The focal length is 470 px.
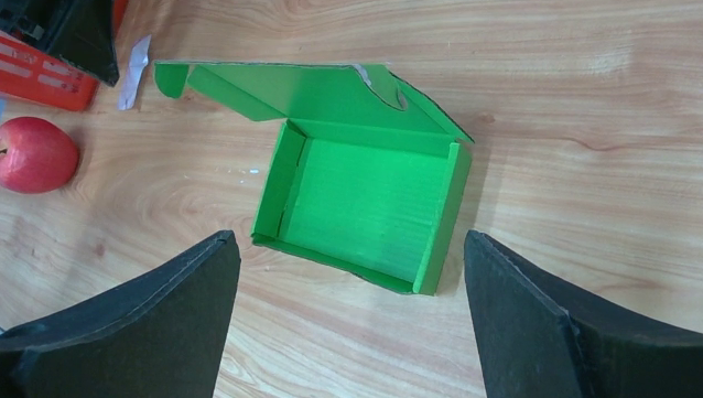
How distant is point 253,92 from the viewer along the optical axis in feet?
0.835

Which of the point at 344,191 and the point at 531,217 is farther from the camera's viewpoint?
the point at 344,191

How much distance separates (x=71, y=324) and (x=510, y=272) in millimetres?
86

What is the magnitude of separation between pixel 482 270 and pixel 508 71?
0.175 meters

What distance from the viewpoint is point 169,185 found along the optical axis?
0.409m

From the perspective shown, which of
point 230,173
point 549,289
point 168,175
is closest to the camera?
point 549,289

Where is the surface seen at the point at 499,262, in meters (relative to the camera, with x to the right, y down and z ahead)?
(0.035, 0.015, 0.112)

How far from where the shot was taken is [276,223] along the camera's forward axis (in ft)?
1.060

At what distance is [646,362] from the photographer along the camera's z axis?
2.23 inches

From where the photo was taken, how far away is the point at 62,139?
0.484 metres

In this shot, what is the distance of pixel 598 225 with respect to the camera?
8.81 inches

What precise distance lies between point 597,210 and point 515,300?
0.495 ft

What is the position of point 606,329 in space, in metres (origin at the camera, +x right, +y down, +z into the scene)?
(0.039, 0.020, 0.073)

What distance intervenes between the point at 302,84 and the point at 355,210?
10.1cm

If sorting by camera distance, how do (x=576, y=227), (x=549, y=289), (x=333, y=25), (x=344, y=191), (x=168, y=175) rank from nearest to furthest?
(x=549, y=289) → (x=576, y=227) → (x=344, y=191) → (x=333, y=25) → (x=168, y=175)

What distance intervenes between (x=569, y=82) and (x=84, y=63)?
14.25 inches

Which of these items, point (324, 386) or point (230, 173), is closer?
point (324, 386)

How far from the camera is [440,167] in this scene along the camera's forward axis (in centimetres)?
27.4

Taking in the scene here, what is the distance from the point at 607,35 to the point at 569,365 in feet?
0.723

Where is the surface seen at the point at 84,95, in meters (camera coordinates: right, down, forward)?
(-0.290, -0.113, 0.507)

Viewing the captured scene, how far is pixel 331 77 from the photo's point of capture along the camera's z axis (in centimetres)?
20.3

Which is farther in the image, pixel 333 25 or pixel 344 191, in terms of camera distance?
pixel 333 25

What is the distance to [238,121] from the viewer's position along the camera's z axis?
37.9 centimetres
